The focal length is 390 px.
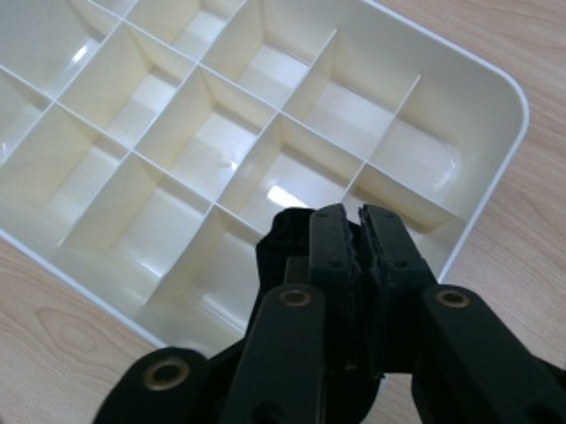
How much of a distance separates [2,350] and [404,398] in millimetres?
251

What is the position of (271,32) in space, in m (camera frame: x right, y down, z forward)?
(-0.007, -0.125, 0.268)

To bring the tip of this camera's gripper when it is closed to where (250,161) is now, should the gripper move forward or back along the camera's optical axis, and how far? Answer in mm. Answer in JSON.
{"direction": "forward", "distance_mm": 110}

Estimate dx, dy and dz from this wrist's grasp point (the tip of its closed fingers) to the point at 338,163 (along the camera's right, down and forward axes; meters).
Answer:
(0.015, -0.036, 0.121)

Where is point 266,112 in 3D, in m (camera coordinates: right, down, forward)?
(-0.009, -0.060, 0.231)

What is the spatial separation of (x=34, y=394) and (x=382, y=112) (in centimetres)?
28.4

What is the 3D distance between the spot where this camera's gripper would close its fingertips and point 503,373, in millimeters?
64

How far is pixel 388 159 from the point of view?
25.2 centimetres

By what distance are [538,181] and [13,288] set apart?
0.35m

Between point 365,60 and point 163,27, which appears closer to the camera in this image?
point 365,60

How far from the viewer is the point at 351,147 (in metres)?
0.26

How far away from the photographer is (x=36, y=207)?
0.860 feet

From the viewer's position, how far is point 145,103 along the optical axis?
0.28m

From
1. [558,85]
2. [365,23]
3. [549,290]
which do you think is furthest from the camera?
[558,85]

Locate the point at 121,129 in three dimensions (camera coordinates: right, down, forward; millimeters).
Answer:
(-111, -57, 278)

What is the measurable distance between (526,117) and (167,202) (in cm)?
21.4

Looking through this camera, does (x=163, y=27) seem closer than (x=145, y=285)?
No

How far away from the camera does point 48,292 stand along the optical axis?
26.2cm

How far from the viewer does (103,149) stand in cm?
27.5

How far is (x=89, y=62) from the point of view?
0.24 metres

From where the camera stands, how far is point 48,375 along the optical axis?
0.822ft

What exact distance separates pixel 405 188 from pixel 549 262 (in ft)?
0.39

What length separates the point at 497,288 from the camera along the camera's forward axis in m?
0.23

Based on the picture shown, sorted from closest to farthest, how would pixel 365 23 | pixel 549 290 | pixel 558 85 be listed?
pixel 365 23 → pixel 549 290 → pixel 558 85

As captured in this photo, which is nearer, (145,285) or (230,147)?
(145,285)

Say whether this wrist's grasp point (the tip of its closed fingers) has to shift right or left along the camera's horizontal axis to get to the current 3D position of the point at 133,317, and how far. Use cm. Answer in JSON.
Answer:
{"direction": "left", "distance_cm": 8.6}

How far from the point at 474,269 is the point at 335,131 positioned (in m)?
0.13
